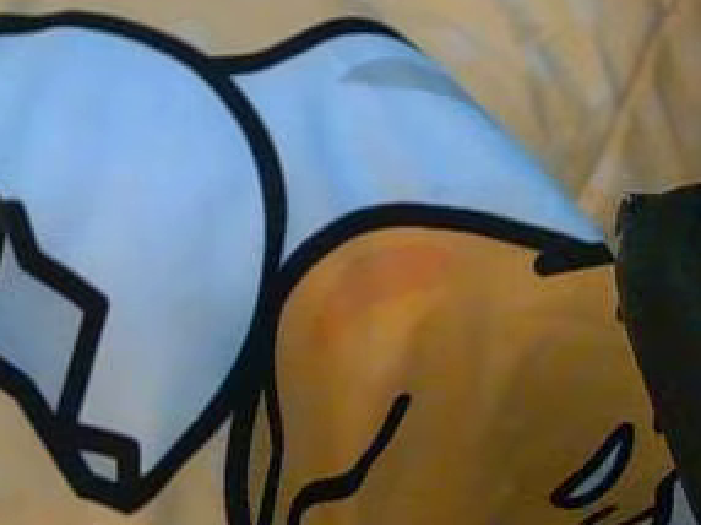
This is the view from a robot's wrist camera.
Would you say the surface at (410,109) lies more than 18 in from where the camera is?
No.

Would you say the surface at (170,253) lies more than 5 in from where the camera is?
Yes.

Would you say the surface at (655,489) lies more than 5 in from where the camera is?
Yes.

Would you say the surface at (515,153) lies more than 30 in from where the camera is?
No.

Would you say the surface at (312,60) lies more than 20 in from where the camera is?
No.

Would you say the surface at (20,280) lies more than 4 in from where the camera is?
Yes.

